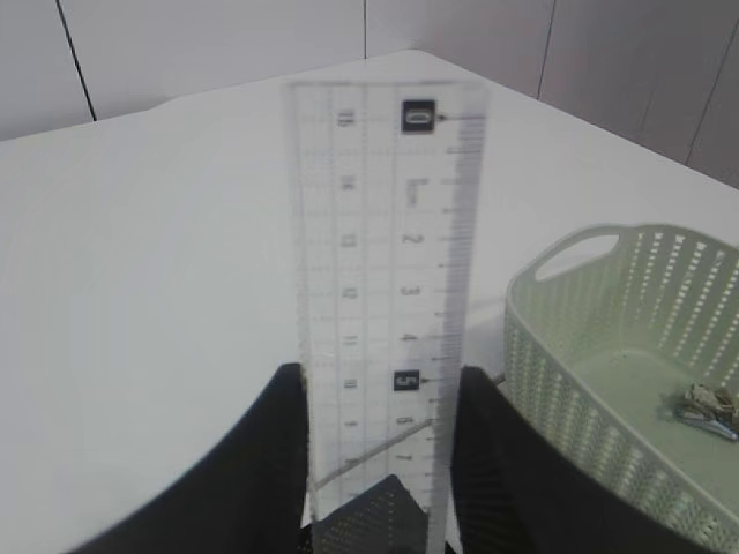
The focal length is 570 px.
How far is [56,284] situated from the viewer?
455 millimetres

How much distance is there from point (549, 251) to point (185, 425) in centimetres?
23.8

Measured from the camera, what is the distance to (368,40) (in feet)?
2.892

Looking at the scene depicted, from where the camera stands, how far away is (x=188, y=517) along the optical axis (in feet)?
0.225

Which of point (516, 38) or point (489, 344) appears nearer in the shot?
point (489, 344)

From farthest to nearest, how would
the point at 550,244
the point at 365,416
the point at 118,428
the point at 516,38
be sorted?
the point at 516,38 → the point at 550,244 → the point at 118,428 → the point at 365,416

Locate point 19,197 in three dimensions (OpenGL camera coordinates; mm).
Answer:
(-344, 59, -561)

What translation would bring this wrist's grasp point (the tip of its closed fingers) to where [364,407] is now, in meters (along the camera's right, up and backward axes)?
(-0.004, 0.001, 0.003)

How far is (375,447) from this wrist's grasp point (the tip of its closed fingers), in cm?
0.9

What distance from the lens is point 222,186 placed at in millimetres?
580

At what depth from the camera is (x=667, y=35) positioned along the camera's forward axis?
1213 millimetres

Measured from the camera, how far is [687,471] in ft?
1.025

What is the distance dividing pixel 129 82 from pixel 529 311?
0.617 metres

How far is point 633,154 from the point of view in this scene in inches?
24.63

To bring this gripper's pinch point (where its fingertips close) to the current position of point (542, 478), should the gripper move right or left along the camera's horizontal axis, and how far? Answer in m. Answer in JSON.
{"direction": "right", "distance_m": 0.021}

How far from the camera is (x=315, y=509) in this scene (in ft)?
0.439

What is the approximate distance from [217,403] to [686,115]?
1476 mm

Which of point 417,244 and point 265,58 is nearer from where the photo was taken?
point 417,244

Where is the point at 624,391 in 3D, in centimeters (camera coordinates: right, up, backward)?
(15.8, -8.3, -35.7)

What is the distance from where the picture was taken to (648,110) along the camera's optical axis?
1.341m

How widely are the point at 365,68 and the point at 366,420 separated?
814 millimetres

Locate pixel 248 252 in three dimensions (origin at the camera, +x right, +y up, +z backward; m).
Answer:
(-0.105, 0.006, -0.488)

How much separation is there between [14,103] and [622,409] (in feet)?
2.330

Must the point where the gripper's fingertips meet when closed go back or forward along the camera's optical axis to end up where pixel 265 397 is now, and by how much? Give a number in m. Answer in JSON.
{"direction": "back", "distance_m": 0.018}

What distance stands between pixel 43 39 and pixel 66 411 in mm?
490

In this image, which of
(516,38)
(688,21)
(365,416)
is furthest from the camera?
(688,21)

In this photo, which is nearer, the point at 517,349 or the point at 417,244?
the point at 417,244
